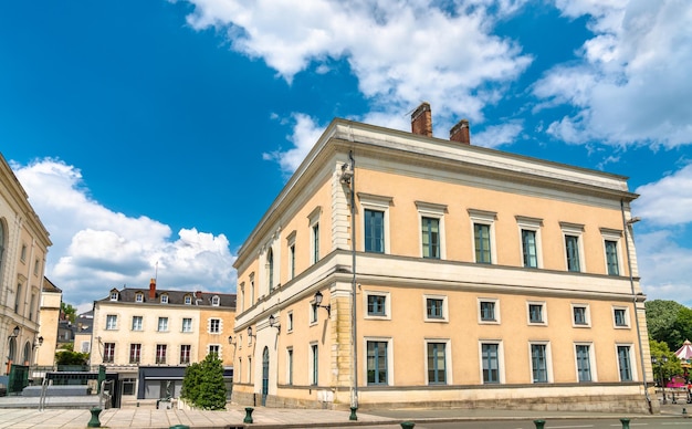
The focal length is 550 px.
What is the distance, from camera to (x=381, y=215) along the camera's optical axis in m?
22.9

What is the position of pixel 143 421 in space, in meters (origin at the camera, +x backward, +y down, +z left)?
(-13.88, 5.21, 5.09)

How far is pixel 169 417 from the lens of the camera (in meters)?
15.1

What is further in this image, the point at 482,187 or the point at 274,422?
the point at 482,187

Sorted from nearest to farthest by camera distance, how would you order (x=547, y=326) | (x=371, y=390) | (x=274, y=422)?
(x=274, y=422) → (x=371, y=390) → (x=547, y=326)

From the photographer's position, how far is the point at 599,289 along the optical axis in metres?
26.6

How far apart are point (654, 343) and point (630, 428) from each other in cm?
5140

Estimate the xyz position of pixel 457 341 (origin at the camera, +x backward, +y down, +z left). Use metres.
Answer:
(-22.52, 5.16, -4.53)

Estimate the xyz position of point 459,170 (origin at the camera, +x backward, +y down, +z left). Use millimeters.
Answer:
(-24719, -1954, -5070)

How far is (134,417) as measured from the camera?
15.2m

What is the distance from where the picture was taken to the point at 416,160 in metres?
23.8

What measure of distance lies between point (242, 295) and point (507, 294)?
2422cm

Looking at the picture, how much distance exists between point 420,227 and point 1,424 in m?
15.9

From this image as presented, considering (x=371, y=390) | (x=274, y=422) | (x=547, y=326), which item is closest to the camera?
(x=274, y=422)

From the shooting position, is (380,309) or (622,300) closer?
(380,309)

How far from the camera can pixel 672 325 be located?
64.9 m

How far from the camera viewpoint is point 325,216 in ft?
76.3

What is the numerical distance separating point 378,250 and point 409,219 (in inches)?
77.8

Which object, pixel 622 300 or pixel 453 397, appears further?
pixel 622 300

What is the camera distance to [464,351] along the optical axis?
22.5 m

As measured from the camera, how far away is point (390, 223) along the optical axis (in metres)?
22.7

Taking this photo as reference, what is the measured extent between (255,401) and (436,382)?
14.5 m

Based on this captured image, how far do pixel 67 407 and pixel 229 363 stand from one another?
1542 inches
